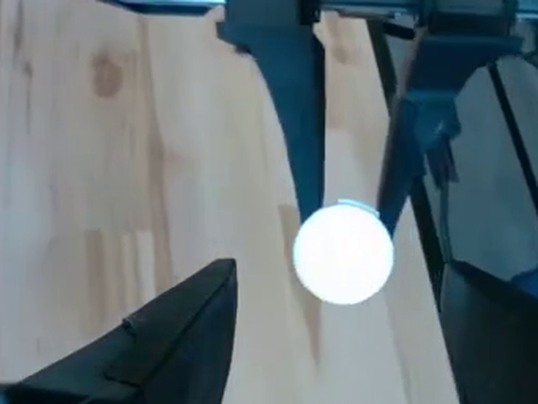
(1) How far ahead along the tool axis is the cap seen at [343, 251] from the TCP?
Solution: 0.023 metres
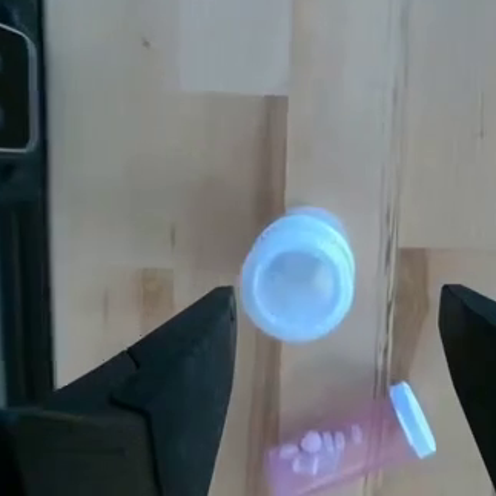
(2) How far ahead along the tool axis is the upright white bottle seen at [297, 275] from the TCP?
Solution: 0.021 metres
